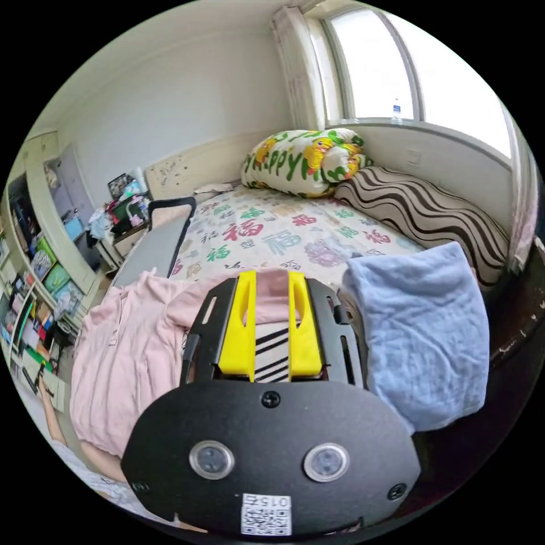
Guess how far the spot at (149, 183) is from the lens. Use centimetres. approx. 155.0 centimeters
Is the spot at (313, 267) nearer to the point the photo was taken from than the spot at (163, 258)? yes
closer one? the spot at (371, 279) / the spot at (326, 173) the spot at (371, 279)
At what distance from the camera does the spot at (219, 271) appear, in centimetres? approx. 60.9 centimeters
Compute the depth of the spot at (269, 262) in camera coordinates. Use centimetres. approx. 59.7 centimeters
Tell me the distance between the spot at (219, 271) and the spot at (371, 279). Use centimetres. approx. 52.0 centimeters
